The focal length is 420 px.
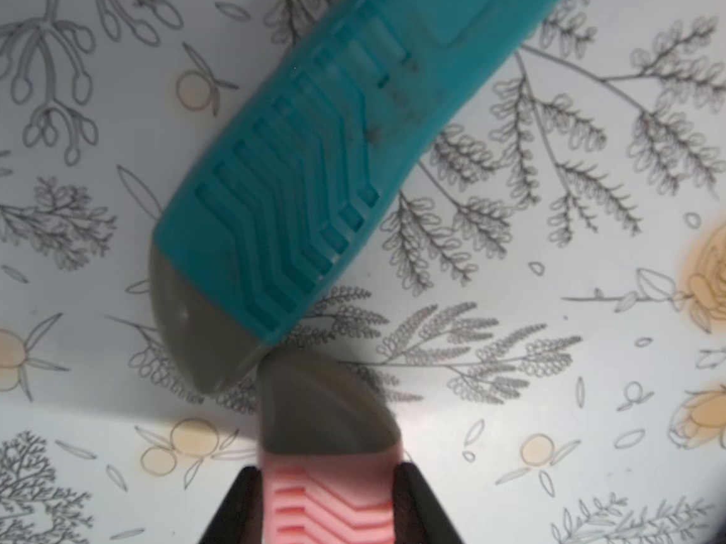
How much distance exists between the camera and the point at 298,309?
0.08 m

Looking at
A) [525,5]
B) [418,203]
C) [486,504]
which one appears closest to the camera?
[525,5]

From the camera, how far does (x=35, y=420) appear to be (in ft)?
0.32

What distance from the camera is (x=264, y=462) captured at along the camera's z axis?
0.314 feet

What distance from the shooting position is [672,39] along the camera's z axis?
0.302 ft

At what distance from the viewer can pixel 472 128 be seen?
9.1 centimetres

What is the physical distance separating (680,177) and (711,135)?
0.01 metres

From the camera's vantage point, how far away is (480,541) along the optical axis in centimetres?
12.9

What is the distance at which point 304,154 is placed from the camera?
0.239 ft

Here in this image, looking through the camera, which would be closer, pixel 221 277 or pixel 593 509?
pixel 221 277

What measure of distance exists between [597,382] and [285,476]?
81 mm

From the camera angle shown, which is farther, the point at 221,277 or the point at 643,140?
the point at 643,140

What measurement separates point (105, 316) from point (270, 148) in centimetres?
5.5

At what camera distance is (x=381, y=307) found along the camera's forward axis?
0.332 ft

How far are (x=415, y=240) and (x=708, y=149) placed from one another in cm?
6.8

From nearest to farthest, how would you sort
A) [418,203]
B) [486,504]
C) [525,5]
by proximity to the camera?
[525,5], [418,203], [486,504]

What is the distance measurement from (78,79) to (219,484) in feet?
0.31

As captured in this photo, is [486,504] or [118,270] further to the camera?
[486,504]

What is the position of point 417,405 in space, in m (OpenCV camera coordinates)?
(0.013, 0.031, 0.111)

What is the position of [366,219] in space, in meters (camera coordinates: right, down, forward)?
(0.000, -0.010, 0.081)

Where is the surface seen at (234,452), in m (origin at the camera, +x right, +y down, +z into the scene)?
(-0.033, 0.042, 0.108)

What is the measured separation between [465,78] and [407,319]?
5.1 centimetres

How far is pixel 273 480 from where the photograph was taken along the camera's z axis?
9.5 cm
